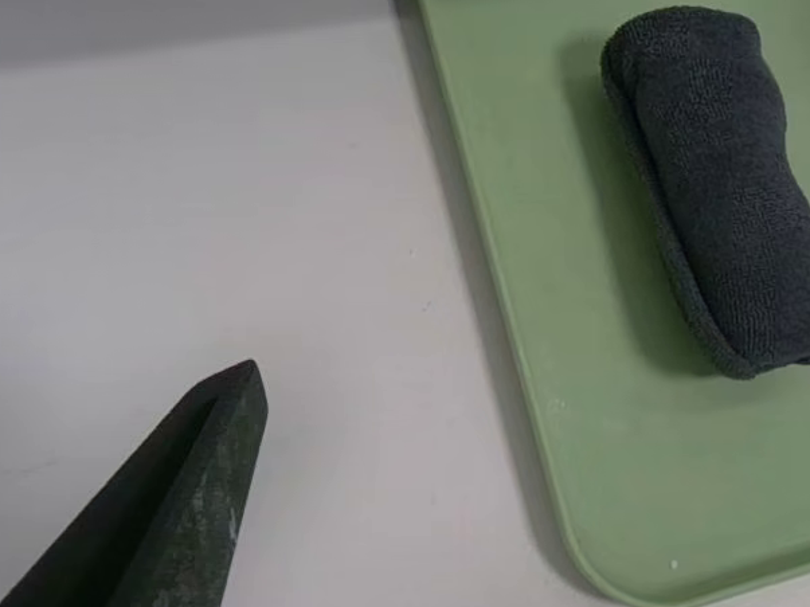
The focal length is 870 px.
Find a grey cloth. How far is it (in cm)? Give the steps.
Location: (687, 75)
Opposite edges: (665, 10), (785, 365)
Size in the image = sqrt((785 - 665)^2 + (365 - 10)^2) = 375 px
Physical size ≈ 12.5 cm
Depth = focal length * physical size / size in the image = 870 * 12.5 / 375 = 29.0 cm
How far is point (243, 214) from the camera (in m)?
0.28
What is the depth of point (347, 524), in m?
0.27
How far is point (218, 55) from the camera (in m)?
0.29
